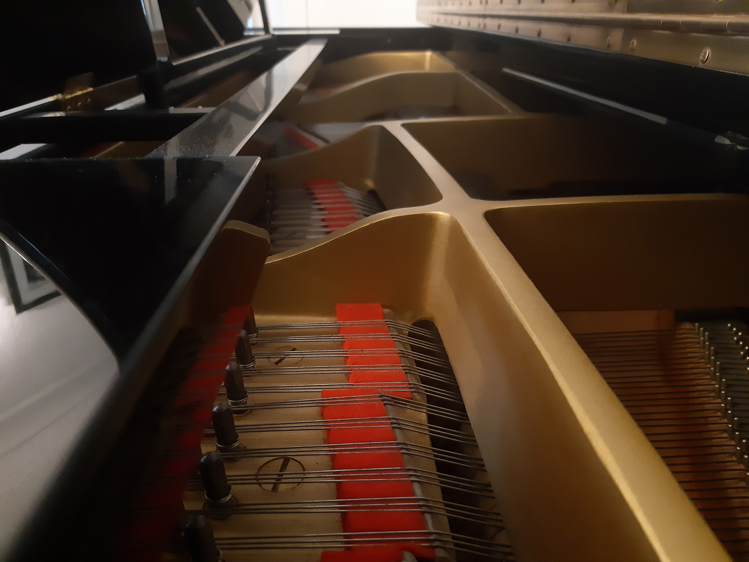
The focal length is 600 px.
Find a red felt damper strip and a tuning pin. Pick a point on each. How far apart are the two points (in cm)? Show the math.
Red felt damper strip: at (383, 520), depth ≈ 21.6 cm
Tuning pin: at (216, 484), depth ≈ 21.2 cm
Gap across the image ≈ 6.1 cm
Depth gap = 21.6 − 21.2 = 0.4 cm
Total distance = √(gap across the image² + depth gap²) = √(6.1² + 0.4²) = 6.1 cm
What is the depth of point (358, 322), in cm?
31.3
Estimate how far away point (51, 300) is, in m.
0.139
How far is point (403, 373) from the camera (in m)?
0.282
